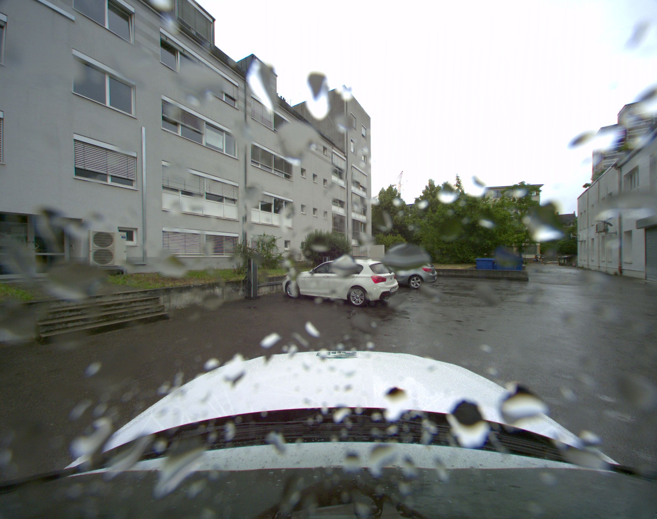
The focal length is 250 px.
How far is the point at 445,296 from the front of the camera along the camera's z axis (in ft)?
30.6

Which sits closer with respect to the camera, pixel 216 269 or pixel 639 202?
pixel 216 269

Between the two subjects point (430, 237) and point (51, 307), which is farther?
point (430, 237)

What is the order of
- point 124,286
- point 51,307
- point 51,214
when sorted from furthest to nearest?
point 51,214
point 124,286
point 51,307

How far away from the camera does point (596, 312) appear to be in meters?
6.51

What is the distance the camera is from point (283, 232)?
61.0ft

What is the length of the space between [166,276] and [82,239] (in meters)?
3.38

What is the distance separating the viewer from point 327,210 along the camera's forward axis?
78.5 feet

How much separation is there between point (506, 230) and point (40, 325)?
28904 mm

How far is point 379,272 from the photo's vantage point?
763cm

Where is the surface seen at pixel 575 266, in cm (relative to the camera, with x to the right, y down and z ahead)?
(3037, 110, 3085)

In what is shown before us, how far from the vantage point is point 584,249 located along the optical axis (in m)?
29.5

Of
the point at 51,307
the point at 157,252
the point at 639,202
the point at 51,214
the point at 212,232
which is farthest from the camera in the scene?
the point at 639,202

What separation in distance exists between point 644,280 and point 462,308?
1675cm

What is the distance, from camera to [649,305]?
7132mm

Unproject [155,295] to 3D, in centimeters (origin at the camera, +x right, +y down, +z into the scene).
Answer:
(-466, 96, 643)

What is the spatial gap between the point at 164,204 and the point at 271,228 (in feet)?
22.5

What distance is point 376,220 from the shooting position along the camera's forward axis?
132ft

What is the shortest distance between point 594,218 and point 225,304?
3637cm

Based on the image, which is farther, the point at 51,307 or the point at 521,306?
the point at 521,306

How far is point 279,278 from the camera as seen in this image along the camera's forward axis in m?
10.5

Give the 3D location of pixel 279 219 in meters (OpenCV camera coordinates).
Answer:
(-4.01, -2.87, 18.58)

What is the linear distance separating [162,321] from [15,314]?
225cm
